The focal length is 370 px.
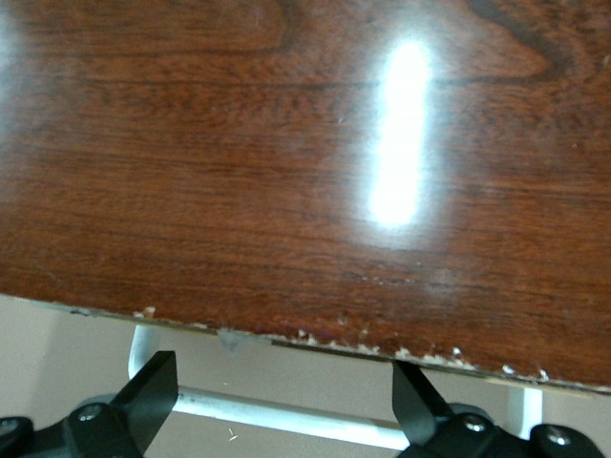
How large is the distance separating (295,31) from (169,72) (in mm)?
45

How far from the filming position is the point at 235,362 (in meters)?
0.299

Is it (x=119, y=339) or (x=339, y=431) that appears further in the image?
(x=119, y=339)

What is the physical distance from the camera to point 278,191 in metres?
0.111

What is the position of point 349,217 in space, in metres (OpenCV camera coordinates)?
(0.012, -0.005, 0.109)

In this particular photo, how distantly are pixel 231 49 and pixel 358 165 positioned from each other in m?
0.060

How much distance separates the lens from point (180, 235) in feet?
0.354

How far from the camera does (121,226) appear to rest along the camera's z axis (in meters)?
0.109

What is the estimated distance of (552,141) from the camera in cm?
11.4

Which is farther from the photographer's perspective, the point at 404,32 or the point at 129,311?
the point at 404,32

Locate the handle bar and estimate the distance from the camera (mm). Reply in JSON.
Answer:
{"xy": [286, 414], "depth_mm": 174}

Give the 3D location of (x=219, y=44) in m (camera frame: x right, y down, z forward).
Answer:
(-0.030, -0.064, 0.125)

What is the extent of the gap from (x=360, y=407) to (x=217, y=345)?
124 mm

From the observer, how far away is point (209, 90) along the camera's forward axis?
0.120 m

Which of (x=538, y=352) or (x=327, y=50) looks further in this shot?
(x=327, y=50)

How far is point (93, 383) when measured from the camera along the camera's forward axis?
0.974ft

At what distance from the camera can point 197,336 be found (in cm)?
30.4

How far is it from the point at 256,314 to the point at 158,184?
4.9cm
